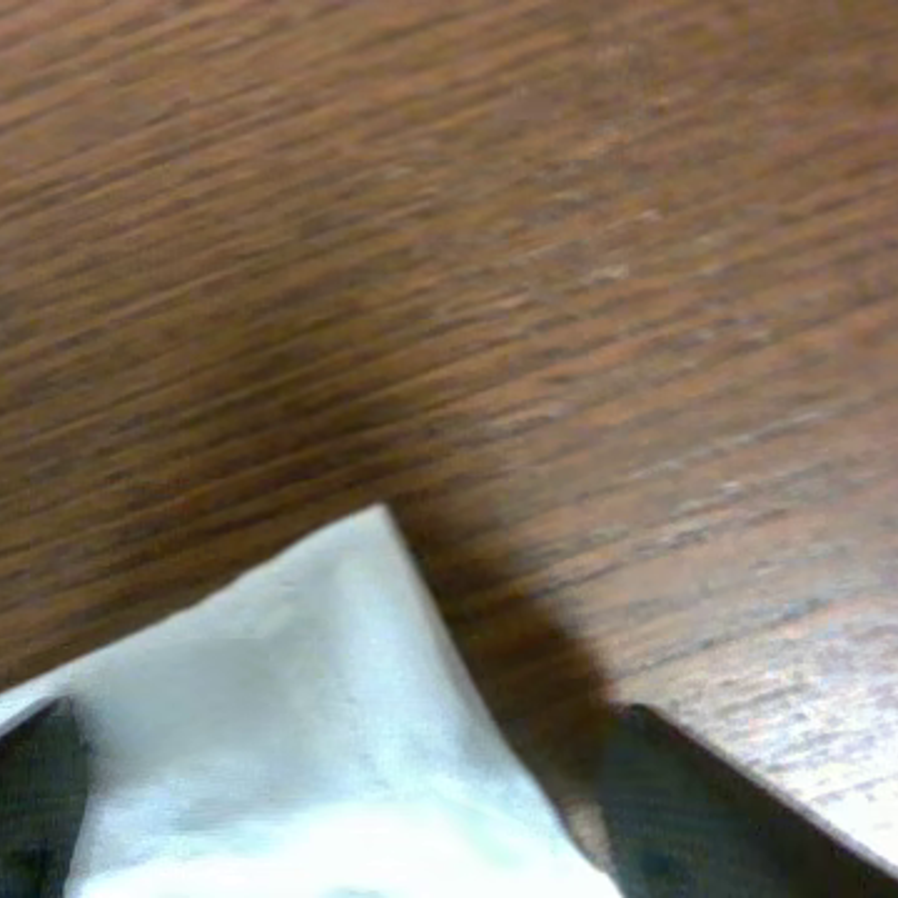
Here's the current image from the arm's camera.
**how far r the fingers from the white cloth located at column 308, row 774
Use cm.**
around 0.7 cm

